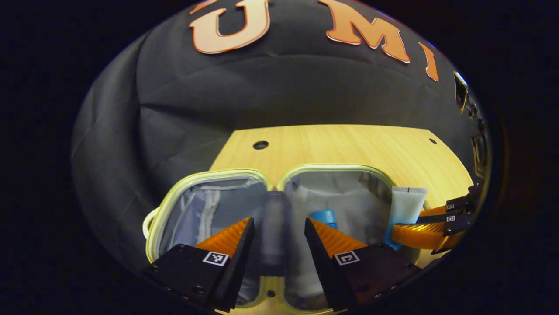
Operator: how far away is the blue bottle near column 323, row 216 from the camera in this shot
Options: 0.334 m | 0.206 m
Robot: 0.206 m
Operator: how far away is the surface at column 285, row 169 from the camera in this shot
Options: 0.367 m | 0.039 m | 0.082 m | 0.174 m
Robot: 0.367 m
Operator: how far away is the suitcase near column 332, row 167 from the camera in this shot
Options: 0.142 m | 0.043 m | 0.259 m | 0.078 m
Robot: 0.259 m
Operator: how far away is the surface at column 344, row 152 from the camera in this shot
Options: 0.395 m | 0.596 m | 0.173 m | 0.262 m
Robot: 0.395 m
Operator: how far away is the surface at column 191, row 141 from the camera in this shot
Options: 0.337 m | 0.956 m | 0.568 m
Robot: 0.568 m
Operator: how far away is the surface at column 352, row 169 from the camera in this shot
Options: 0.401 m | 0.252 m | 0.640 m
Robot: 0.252 m
